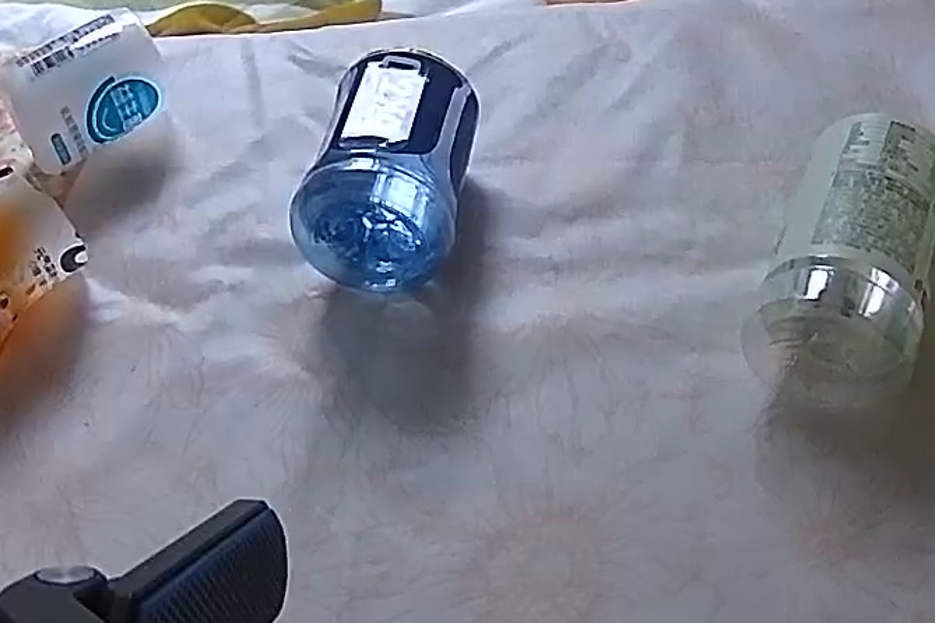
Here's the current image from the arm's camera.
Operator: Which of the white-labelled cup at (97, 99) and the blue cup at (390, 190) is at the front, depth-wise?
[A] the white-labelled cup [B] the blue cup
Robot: B
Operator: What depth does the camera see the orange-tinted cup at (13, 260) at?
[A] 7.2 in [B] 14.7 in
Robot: B
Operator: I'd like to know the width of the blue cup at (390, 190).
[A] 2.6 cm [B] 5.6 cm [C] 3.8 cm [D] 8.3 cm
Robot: B
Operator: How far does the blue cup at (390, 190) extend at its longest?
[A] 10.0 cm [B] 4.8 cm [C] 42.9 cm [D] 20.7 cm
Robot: A
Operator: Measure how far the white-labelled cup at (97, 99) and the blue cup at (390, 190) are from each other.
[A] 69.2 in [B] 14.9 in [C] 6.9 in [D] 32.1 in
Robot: C
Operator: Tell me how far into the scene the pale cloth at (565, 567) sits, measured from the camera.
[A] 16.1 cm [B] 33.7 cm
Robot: B
